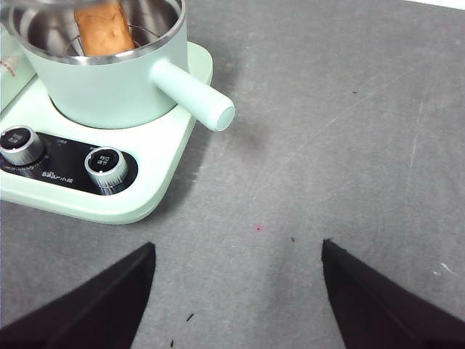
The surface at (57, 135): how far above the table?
Roughly 5.5 centimeters.
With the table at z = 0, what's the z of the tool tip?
Roughly 20.1 centimeters.
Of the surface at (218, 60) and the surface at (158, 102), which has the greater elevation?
The surface at (158, 102).
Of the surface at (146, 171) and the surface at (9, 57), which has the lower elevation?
The surface at (146, 171).
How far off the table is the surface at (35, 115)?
Roughly 5.6 centimeters.
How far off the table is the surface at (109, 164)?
Roughly 7.4 centimeters.
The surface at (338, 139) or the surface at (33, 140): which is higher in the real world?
The surface at (33, 140).
